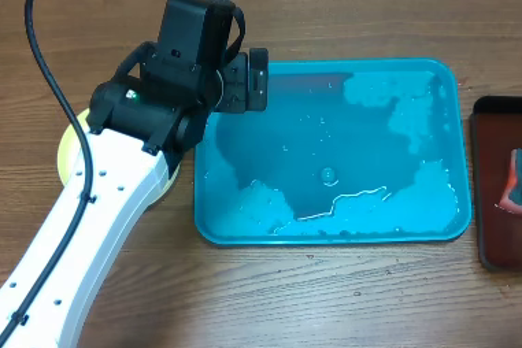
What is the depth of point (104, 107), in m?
0.495
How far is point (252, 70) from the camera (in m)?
0.681
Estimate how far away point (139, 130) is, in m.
0.485
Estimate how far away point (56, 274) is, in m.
0.430
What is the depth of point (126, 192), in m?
0.466
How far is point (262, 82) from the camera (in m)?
0.685
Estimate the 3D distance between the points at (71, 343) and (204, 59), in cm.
26.2
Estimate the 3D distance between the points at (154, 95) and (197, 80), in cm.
5.1
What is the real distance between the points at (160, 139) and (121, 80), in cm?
6.8
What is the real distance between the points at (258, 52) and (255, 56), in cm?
0.5
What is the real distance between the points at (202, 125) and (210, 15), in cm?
9.4
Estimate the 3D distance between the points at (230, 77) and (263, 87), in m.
0.041
